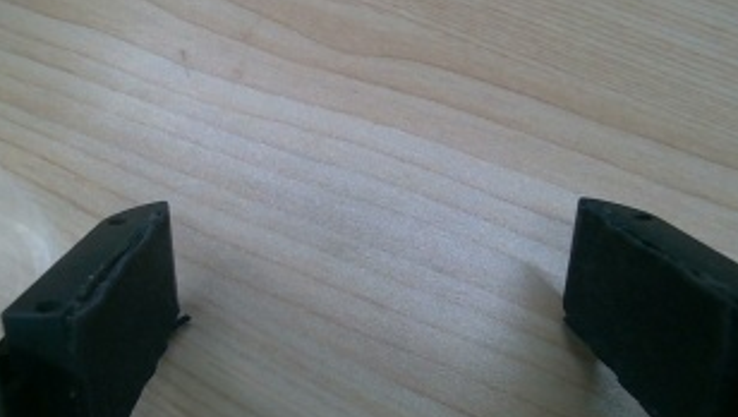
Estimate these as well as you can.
depth reading for the point at (262, 130) (inches) = 4.8
Euclidean the point at (454, 140)–the point at (511, 190) (inches) = 0.7
lens-to-point at (355, 185) distance (inches) = 4.6
depth reading for the point at (389, 70) (inches) = 5.3
distance camera to the point at (410, 236) (inches) = 4.4
